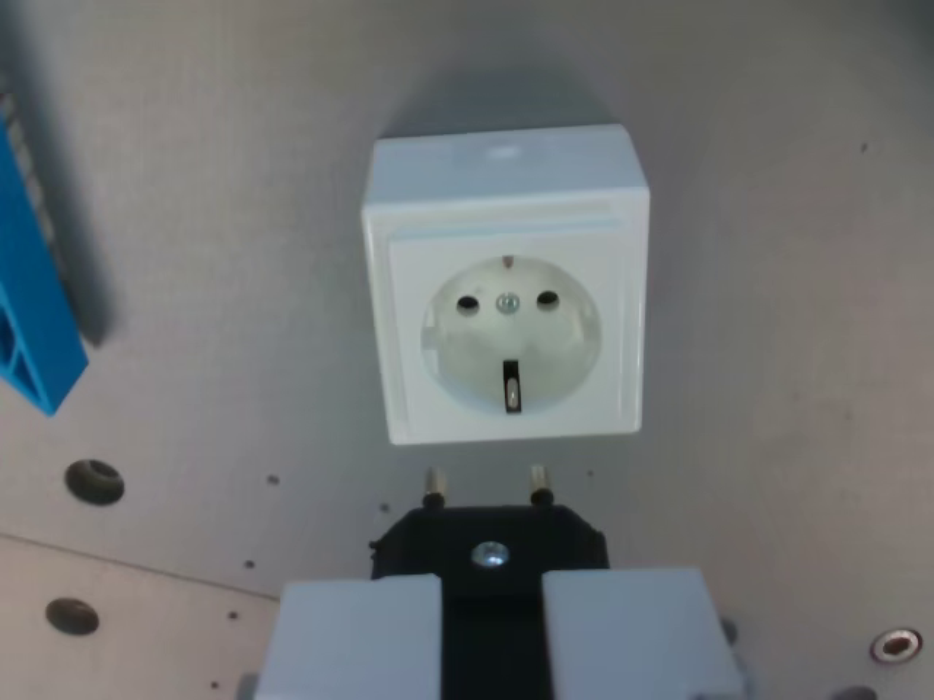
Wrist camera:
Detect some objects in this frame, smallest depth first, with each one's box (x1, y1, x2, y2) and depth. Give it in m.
1. white power socket: [363, 125, 649, 445], 0.202 m
2. blue plastic part: [0, 122, 88, 416], 0.226 m

